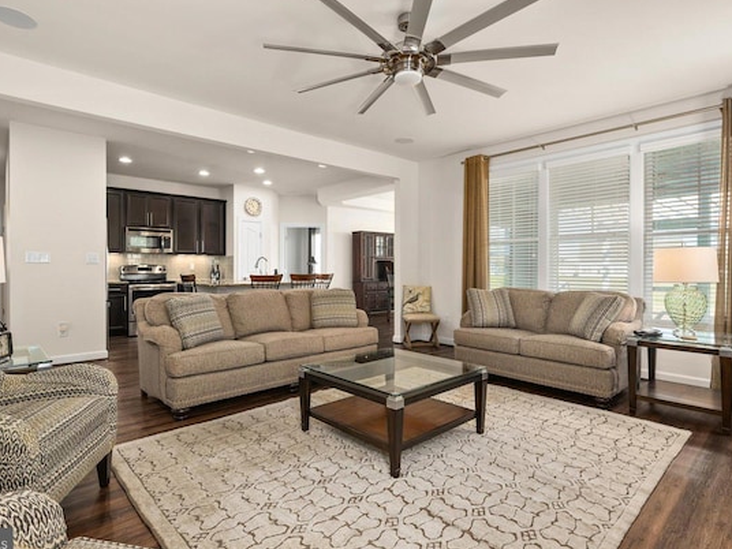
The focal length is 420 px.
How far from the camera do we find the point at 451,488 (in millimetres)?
2161

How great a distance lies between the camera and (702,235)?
4.02m

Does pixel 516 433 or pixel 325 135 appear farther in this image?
pixel 325 135

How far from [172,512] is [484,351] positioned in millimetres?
3162

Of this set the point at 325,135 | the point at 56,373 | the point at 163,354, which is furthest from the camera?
the point at 325,135

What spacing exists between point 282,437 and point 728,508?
2.35m

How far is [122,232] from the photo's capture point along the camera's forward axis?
269 inches

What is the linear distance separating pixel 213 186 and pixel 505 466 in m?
7.40

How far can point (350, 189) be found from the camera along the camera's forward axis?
7715 millimetres

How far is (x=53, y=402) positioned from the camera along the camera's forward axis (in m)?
1.82

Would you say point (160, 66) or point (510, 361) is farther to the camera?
point (510, 361)

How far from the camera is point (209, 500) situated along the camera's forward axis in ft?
6.61

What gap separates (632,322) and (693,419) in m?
0.97

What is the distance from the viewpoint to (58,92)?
333 cm

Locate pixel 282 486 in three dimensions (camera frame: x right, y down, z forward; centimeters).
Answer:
(-43, 108, 215)

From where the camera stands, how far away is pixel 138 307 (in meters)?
3.58

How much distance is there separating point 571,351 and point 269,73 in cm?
343

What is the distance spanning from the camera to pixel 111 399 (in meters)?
2.05

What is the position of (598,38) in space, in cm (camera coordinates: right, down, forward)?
(161, -163, 293)

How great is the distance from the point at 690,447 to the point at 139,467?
10.8 ft

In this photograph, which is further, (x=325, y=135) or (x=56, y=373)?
(x=325, y=135)

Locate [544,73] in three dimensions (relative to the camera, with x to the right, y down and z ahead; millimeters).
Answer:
(1453, -1648, 3450)

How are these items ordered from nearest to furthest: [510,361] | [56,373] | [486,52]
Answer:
[56,373]
[486,52]
[510,361]
